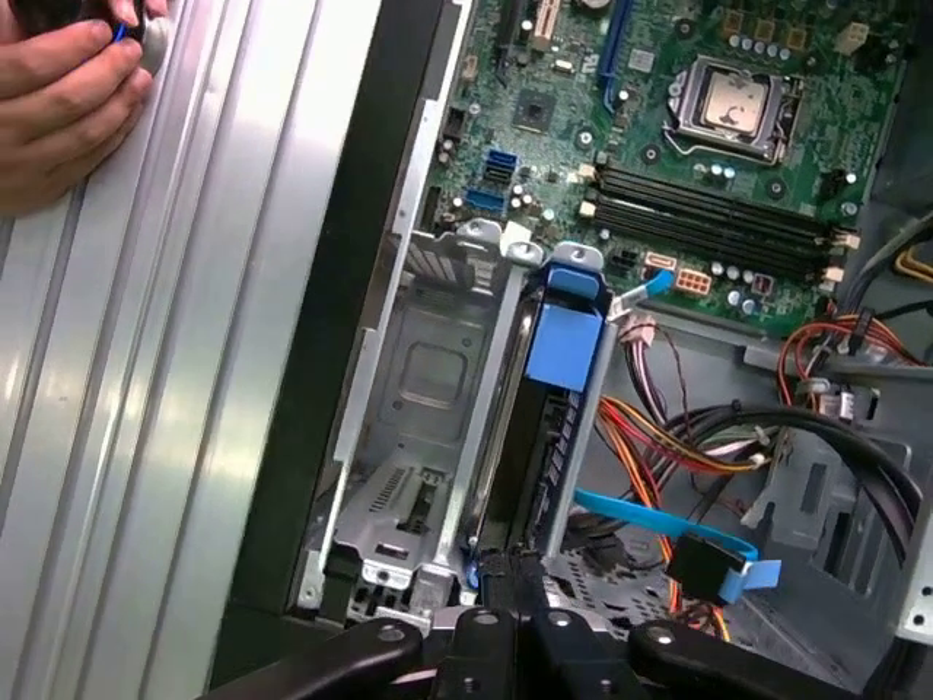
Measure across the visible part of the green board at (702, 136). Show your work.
Actual size: about 24.6 cm
Edges: (462, 136), (882, 136)
Size in the image = 882 - 462 = 420 px
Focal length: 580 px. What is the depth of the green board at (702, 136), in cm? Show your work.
Distance = focal length * actual size / size in the image = 580 * 24.6 / 420 = 34.0 cm
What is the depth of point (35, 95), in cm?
30.2
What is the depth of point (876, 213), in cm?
34.5
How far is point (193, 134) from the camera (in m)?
0.360
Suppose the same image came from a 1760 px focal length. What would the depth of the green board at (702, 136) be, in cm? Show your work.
Distance = focal length * actual size / size in the image = 1760 * 24.6 / 420 = 103.1 cm
